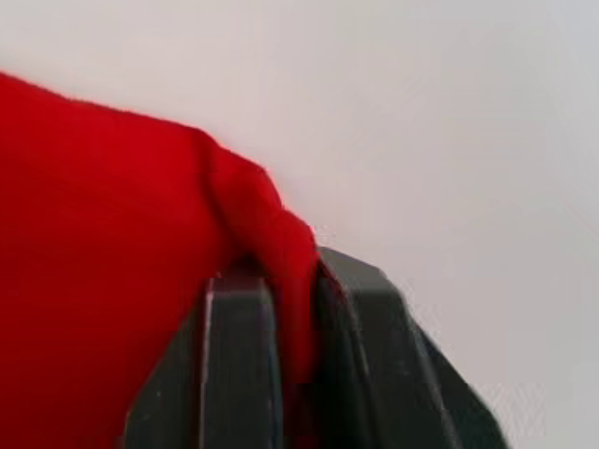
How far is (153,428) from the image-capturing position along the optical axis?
0.059m

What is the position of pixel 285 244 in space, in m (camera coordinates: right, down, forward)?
(-0.002, 0.003, 0.089)

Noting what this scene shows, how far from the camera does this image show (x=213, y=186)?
10.1 cm

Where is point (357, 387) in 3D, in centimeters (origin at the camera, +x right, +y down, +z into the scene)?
(0.6, 1.6, 6.3)

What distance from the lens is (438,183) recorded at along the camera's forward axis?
0.392 ft

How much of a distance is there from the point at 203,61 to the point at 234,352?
6.0 cm

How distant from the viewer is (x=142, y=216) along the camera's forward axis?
0.320 ft

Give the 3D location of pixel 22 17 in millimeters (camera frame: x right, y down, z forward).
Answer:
(-45, -34, 101)

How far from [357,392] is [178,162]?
0.054 m

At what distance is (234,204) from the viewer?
0.099m

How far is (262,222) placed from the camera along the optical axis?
95 mm

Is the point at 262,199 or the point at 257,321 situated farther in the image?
the point at 262,199

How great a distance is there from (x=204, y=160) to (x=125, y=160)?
0.013 m

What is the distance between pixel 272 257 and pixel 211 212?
0.69 inches

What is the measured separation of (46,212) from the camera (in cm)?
9.5

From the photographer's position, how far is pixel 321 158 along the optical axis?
0.352ft

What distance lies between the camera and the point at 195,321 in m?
0.069

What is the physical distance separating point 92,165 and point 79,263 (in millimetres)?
16

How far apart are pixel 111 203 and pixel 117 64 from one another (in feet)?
0.075
